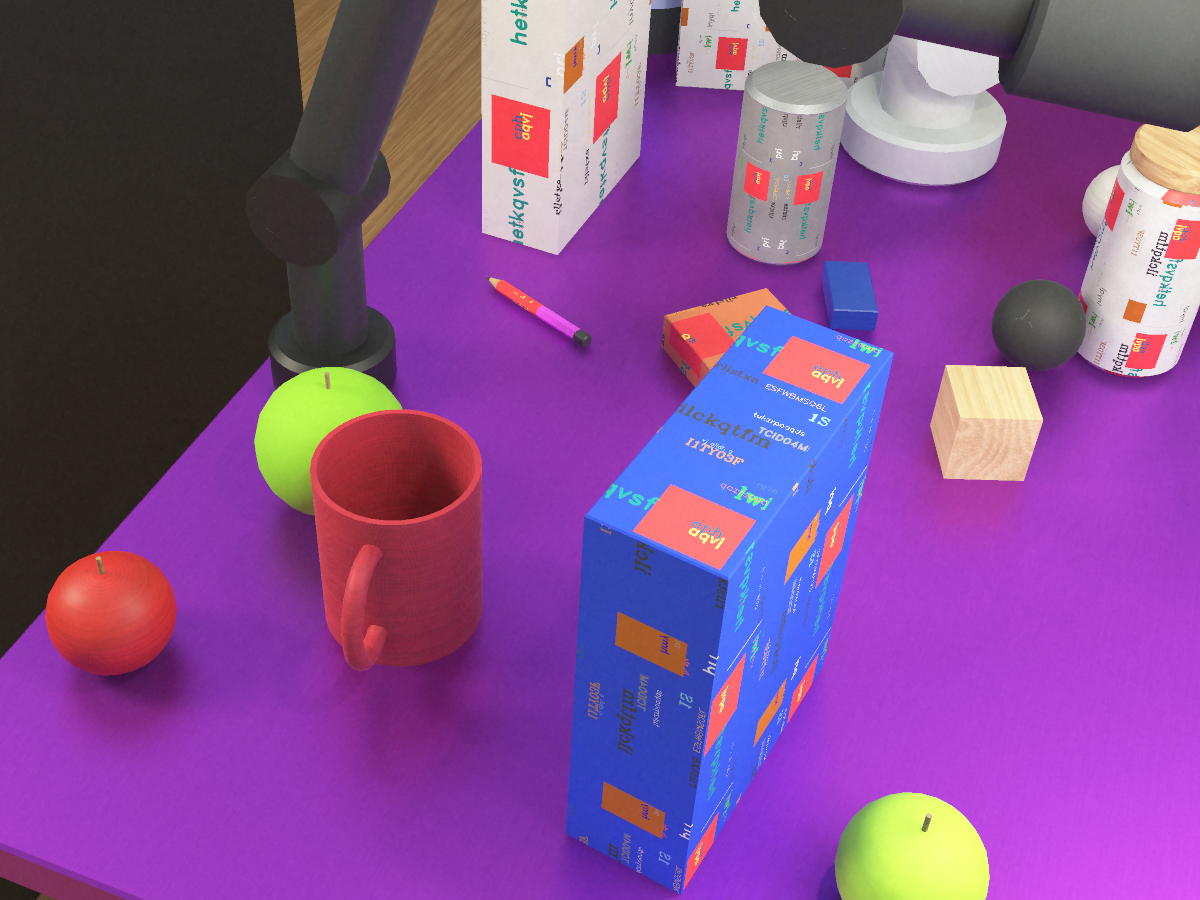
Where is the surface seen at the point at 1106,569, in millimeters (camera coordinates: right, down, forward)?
(277, 65, 840)

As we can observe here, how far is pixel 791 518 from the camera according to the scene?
0.591 metres

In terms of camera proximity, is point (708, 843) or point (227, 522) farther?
point (227, 522)

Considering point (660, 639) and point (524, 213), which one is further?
point (524, 213)

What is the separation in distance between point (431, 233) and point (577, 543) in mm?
308

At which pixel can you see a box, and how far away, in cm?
(716,589), 54.7 cm

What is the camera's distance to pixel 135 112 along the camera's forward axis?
1.279 meters

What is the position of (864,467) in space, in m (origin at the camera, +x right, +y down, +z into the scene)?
(0.117, 0.008, 0.679)

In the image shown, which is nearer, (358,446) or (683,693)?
(683,693)

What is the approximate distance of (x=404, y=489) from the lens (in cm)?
79.1

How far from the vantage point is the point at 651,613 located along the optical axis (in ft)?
1.882

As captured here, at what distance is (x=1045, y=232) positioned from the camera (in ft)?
3.559

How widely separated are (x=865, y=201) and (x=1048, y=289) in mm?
204

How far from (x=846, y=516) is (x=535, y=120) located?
15.91 inches

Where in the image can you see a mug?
(399, 556)

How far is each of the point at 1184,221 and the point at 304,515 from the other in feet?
1.729

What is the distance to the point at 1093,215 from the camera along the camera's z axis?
1.053m

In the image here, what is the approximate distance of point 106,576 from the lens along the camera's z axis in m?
0.726

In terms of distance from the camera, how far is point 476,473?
727 millimetres
